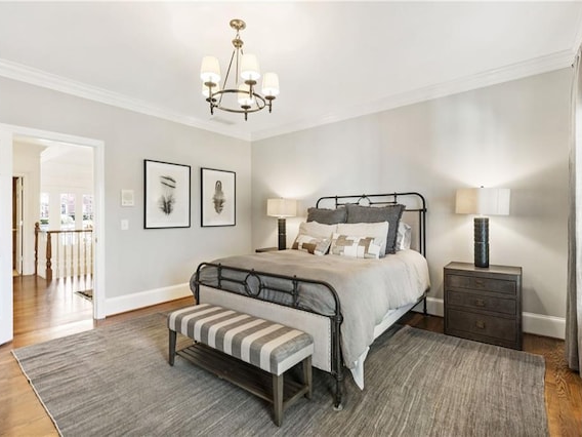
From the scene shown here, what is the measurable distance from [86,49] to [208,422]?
329 centimetres

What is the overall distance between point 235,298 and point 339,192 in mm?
2512

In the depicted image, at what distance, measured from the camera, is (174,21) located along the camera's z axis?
241 centimetres

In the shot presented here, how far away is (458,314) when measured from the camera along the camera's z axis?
9.86 feet

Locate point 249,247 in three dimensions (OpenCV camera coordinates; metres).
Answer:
(-0.79, 0.56, 5.83)

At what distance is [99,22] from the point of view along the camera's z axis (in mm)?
2447

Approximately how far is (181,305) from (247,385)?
2.66 meters

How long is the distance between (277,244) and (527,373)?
12.4 feet

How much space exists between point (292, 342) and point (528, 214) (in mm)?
2860

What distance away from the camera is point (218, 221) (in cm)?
525

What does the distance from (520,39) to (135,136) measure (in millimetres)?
4444

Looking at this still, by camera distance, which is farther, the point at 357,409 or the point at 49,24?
the point at 49,24

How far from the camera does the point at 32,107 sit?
3.32 m

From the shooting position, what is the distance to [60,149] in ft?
25.6

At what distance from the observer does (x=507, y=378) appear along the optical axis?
2256 millimetres

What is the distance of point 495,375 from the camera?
2289 millimetres

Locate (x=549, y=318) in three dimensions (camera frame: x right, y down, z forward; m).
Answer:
(2.62, 1.01, 3.02)

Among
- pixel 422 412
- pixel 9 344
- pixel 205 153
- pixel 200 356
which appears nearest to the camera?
pixel 422 412

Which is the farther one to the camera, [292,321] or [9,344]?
[9,344]

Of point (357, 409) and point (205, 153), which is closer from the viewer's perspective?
point (357, 409)

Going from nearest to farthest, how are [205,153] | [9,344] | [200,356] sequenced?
[200,356]
[9,344]
[205,153]

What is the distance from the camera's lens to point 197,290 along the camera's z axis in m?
3.05

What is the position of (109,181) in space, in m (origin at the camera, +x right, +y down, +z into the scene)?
(-2.32, -0.48, 3.90)
